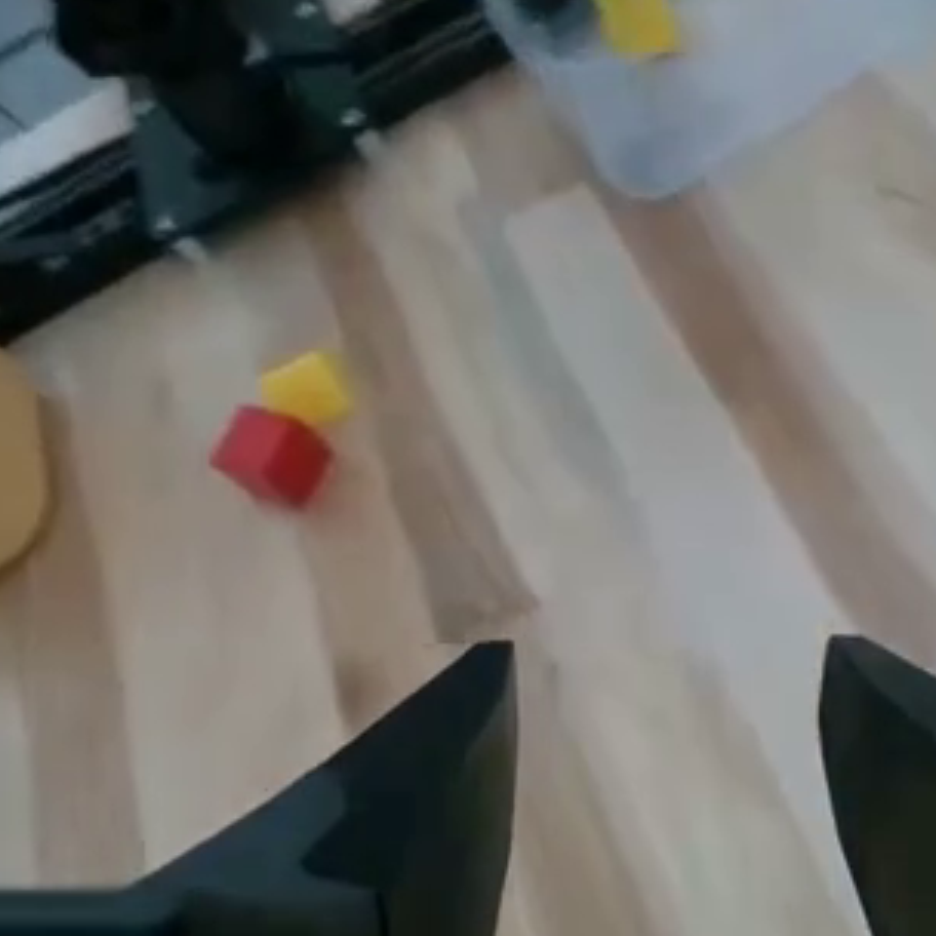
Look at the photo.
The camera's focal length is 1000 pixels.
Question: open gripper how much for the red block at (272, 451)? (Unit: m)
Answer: 0.042 meters

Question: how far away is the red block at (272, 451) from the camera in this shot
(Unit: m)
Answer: 0.401 meters

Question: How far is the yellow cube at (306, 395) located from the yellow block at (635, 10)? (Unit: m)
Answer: 0.235 meters

